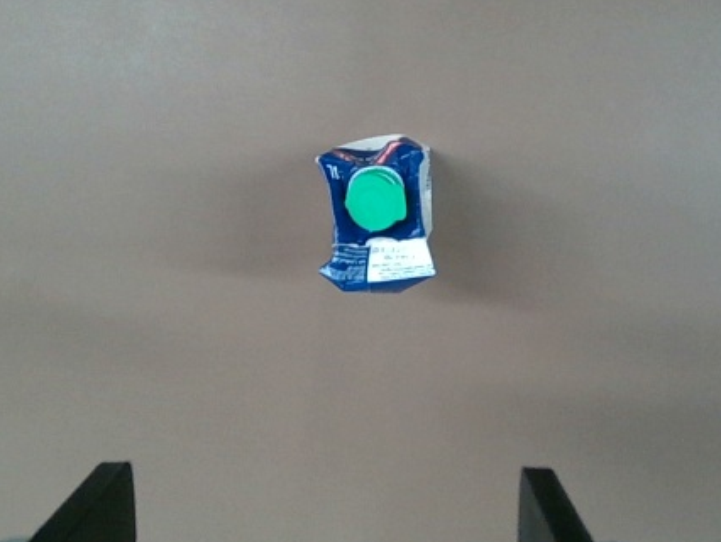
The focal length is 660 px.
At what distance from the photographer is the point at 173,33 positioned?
528mm

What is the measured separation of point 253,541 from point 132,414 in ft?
0.526

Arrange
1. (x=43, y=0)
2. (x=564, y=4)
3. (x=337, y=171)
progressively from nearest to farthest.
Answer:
(x=337, y=171)
(x=564, y=4)
(x=43, y=0)

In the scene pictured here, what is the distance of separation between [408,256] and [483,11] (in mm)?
255

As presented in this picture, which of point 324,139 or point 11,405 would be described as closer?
point 324,139

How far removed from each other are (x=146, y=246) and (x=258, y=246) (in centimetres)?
9.8

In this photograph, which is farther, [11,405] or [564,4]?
[11,405]

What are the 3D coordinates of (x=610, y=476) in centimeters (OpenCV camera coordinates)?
(21.6, 17.8, 56.6)

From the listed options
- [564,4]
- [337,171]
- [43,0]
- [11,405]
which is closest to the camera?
[337,171]

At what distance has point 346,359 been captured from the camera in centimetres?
56.9

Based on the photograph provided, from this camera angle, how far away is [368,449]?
1.915 ft

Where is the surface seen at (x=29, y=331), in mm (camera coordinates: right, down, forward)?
(-296, 53, 593)

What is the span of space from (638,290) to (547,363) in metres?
0.096

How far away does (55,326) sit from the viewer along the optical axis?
0.589 m

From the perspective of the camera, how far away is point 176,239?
0.563 meters

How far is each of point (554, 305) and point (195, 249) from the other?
306 mm

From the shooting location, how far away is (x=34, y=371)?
60.0 cm

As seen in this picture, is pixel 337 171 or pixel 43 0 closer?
pixel 337 171

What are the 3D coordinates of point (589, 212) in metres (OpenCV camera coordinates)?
(0.186, -0.048, 0.524)

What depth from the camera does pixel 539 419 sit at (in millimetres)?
562

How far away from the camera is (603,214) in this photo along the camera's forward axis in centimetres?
52.3

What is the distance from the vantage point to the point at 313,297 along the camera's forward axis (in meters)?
0.561

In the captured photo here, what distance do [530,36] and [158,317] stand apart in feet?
1.279
